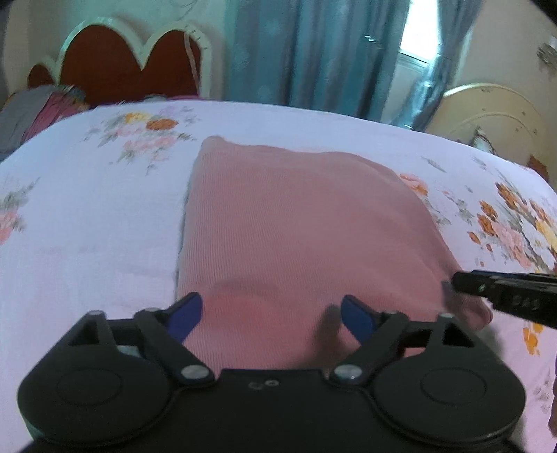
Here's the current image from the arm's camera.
Of the bed at pixel (87,216) and the surface at (478,187), the one farther from the camera is the surface at (478,187).
From the lens, the surface at (469,256) is about 10 in away.
From the bed at pixel (87,216) to the surface at (265,264) it is 8 in.
The camera sees the surface at (455,216) at a depth of 13 in.
